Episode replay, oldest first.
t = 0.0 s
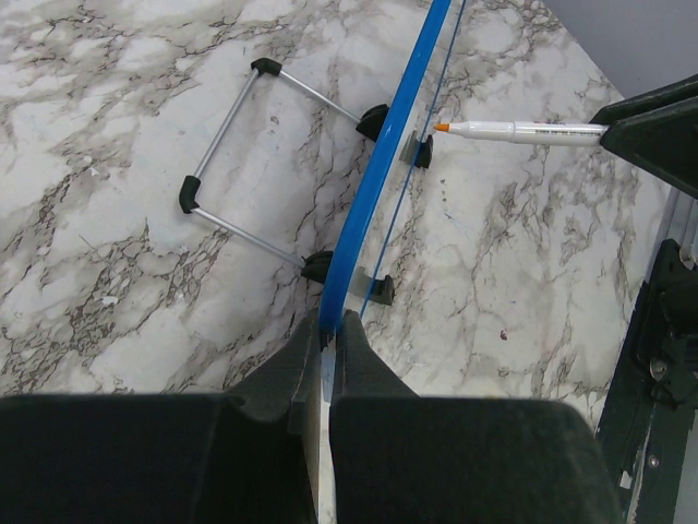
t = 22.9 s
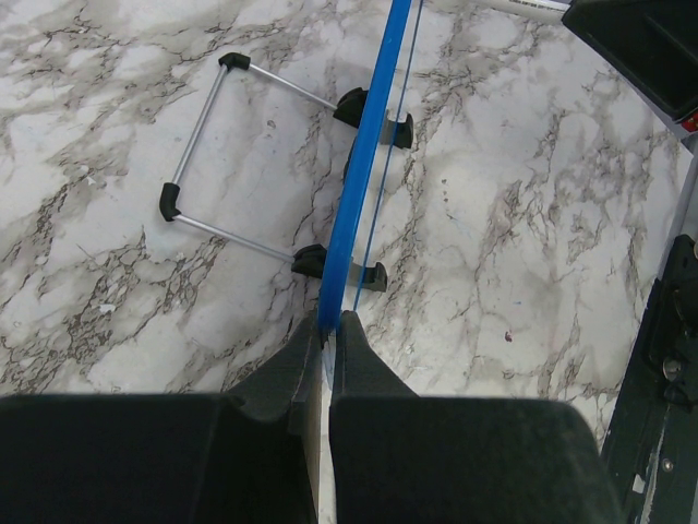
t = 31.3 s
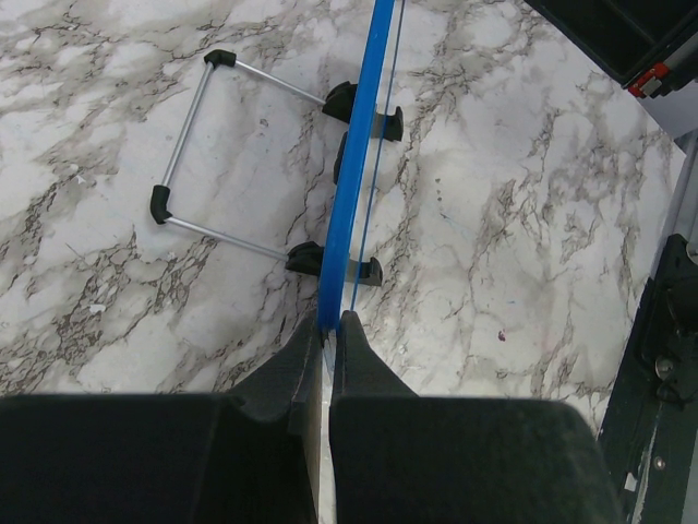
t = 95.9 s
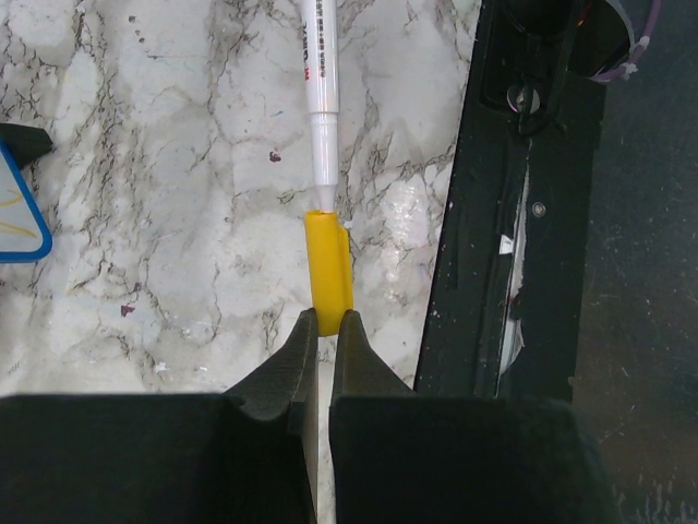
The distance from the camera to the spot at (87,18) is 32.2cm.
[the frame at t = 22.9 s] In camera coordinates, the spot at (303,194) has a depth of 33.9cm.
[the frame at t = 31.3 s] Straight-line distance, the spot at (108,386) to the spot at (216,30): 28.4cm.
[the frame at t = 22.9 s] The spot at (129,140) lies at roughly 29.6cm from the camera.
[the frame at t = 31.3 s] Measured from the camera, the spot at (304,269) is 31.3cm away.
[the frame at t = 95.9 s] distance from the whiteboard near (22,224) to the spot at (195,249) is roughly 10.2cm
